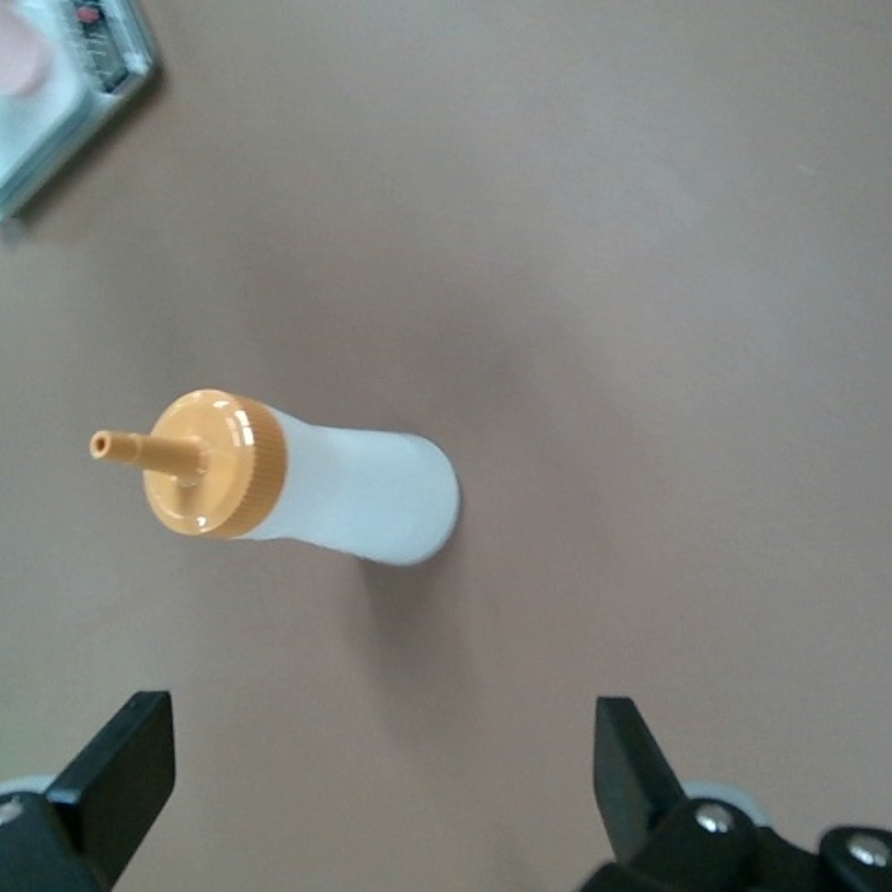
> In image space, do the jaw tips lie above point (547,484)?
No.
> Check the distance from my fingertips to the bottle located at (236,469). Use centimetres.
10.7cm.
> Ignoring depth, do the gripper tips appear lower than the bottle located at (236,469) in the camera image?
Yes.
